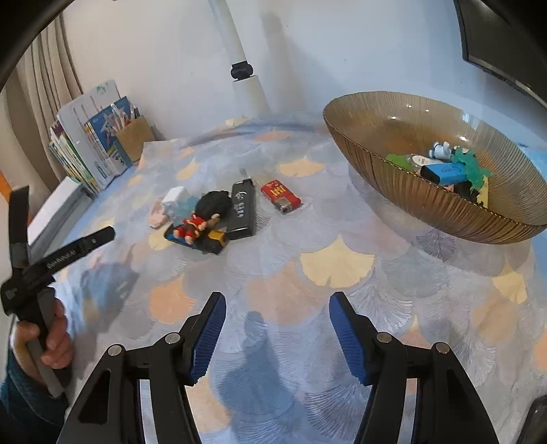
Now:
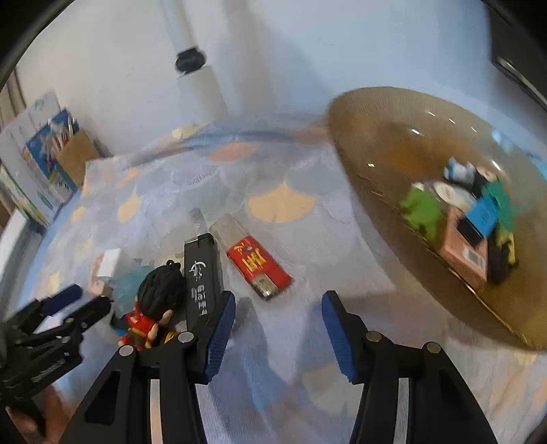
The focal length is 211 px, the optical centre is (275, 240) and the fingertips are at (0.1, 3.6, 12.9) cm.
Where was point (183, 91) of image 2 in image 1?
[237, 92]
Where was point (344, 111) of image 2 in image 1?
[341, 106]
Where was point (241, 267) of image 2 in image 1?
[269, 194]
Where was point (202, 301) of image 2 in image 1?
[240, 210]
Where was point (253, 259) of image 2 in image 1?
[277, 190]
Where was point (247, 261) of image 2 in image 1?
[273, 191]
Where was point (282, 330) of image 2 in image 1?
[291, 230]
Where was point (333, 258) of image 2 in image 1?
[333, 194]
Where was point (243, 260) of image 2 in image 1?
[271, 190]
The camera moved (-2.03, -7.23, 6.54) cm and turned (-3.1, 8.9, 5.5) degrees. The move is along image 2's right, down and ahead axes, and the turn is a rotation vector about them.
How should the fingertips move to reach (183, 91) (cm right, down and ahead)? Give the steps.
In image 1: (237, 92)
Lens distortion: too large to triangulate
Estimated depth: about 18.2 cm
Right of the camera: about -10.7 cm
Down from the camera: about -17.4 cm
From the fingertips = (right, down, depth) - fingertips = (-10.7, -17.4, 18.2) - (0.1, 3.6, 12.9) = (-10.8, -21.0, 5.3) cm
Between the fingers? no
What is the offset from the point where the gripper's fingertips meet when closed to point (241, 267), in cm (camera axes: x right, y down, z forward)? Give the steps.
In image 1: (269, 194)
Lens distortion: small
Corrected for the turn = (269, 194) rotated by (3.1, -8.9, -5.5) degrees = (230, 183)
Shift in y = 183 - 267 = -84 px
Pixels from centre = 183 - 240 = -57 px
Depth = (focal length * move down - pixels from centre * move ahead) / shift = (211 * (-7.23) - (-57) * 6.54) / (-84) = (-1525.53 - (-372.78)) / (-84) = -1152.75 / (-84) = 13.7 cm
Right of the camera = (x - centre x) * depth / focal length = (241 - 275) * 13.7 / 211 = -2.2 cm
Down from the camera = (y - centre y) * depth / focal length = (267 - 240) * 13.7 / 211 = 1.8 cm
From the fingertips = (right, down, depth) - fingertips = (-2.2, 1.8, 13.7) - (0.1, 3.6, 12.9) = (-2.3, -1.8, 0.8) cm
Between the fingers? maybe
